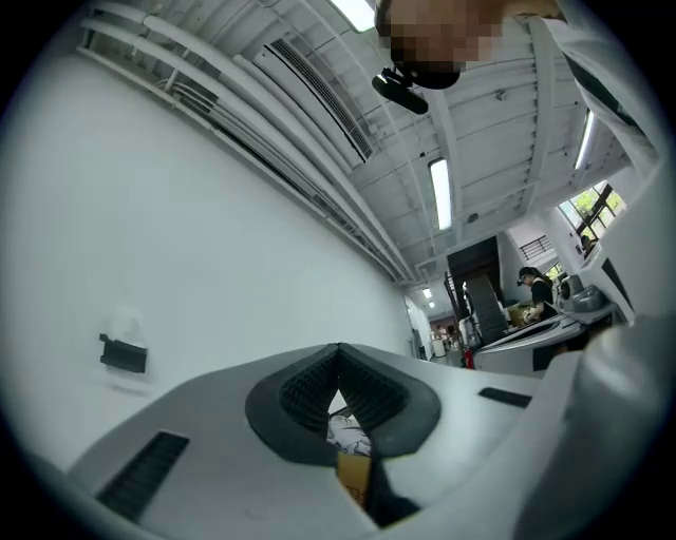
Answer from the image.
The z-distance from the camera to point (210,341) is fifty-six centimetres.
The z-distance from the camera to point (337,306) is one hundred forty-seven centimetres.
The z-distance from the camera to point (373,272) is two hundred seventy-four centimetres.
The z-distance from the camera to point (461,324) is three hundred two centimetres.
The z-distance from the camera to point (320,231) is one hundred seventy-five centimetres.
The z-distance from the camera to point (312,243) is one hundred fifty-three centimetres.
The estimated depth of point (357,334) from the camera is one hundred fifty-six centimetres.
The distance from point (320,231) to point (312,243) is twenty-nine centimetres.
